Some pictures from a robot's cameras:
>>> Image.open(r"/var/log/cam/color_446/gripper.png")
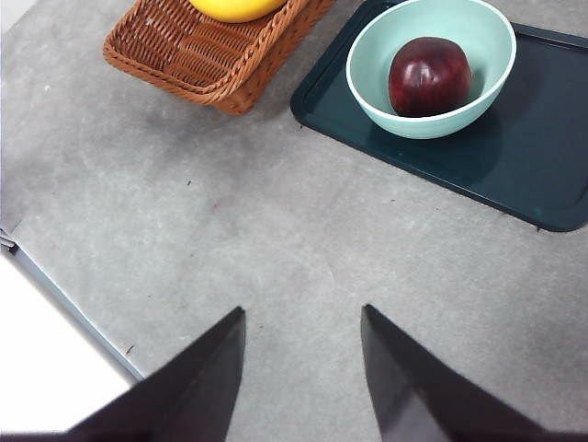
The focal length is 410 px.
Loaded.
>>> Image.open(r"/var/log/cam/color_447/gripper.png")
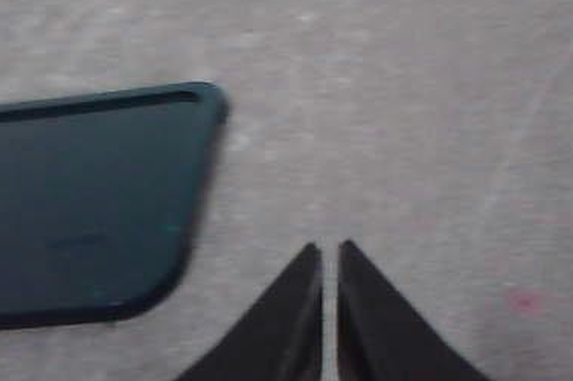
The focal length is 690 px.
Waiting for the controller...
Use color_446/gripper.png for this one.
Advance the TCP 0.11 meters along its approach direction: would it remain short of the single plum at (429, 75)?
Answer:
yes
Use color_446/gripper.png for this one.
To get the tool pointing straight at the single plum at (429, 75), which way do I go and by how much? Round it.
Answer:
right: 0.09 meters and up: 0.06 meters
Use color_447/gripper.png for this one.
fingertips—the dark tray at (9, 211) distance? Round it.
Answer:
0.26 meters
